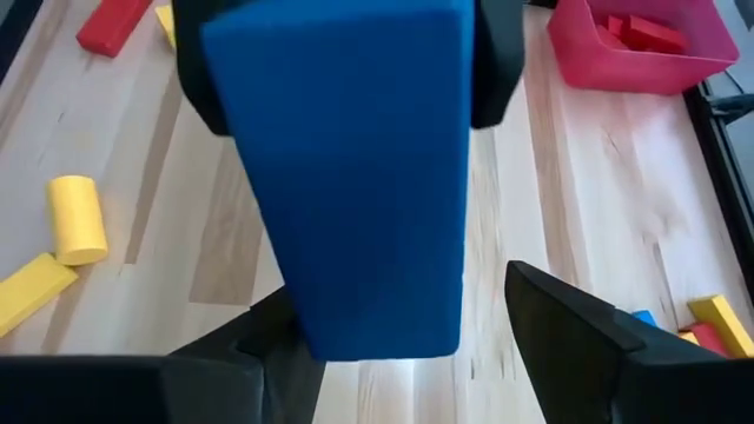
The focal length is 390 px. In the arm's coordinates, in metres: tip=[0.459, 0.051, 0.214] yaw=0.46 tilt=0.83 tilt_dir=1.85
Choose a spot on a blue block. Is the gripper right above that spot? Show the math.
Blue block: at (342, 72)
Going straight down, the gripper lands at: (341, 355)
Gap right in the image ≈ -0.029 m
Gap up in the image ≈ 0.003 m
Image right, in the arm's axes = (cos(yaw), sin(yaw)) = (cos(0.46), sin(0.46)) = (0.896, 0.444)
Image up, in the arm's axes = (-sin(yaw), cos(yaw)) = (-0.444, 0.896)
Move = gap right · image right + gap up · image up = -0.029 · (0.896, 0.444) + 0.003 · (-0.444, 0.896) = (-0.027, -0.010) m
Target = tip + move = (0.459, 0.051) + (-0.027, -0.010) = (0.432, 0.041) m
Distance to move = √((-0.027)² + (-0.010)²) = 0.029 m
Lined up (within 0.02 m)? 0.029 ≥ 0.02, so no
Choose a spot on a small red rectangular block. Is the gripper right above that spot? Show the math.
Small red rectangular block: at (705, 333)
Going straight down, the gripper lands at: (341, 355)
Gap right in the image ≈ 0.334 m
Gap up in the image ≈ 0.023 m
Image right, in the arm's axes = (cos(yaw), sin(yaw)) = (cos(0.46), sin(0.46)) = (0.896, 0.444)
Image up, in the arm's axes = (-sin(yaw), cos(yaw)) = (-0.444, 0.896)
Move = gap right · image right + gap up · image up = 0.334 · (0.896, 0.444) + 0.023 · (-0.444, 0.896) = (0.289, 0.169) m
Target = tip + move = (0.459, 0.051) + (0.289, 0.169) = (0.748, 0.220) m
Distance to move = √(0.289² + 0.169²) = 0.335 m
Lined up (within 0.02 m)? 0.335 ≥ 0.02, so no
